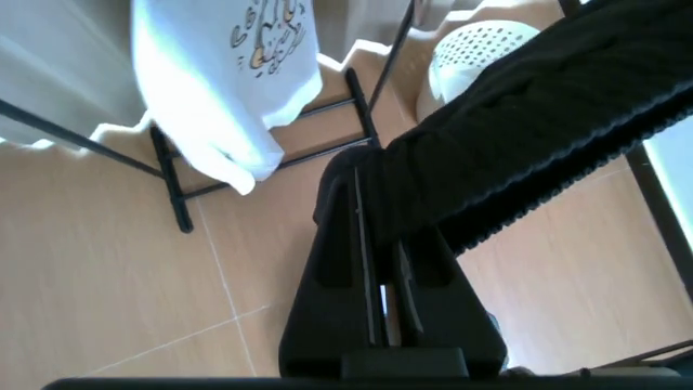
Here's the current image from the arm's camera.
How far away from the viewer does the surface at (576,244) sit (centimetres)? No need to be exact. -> 138 centimetres.
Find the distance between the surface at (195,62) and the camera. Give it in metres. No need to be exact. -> 0.38 metres.
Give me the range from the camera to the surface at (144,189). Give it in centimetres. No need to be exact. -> 127 centimetres.
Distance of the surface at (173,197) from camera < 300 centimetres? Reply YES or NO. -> YES.
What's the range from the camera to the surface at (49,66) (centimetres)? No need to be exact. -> 81 centimetres.
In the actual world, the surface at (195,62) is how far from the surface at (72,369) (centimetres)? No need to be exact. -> 132 centimetres.
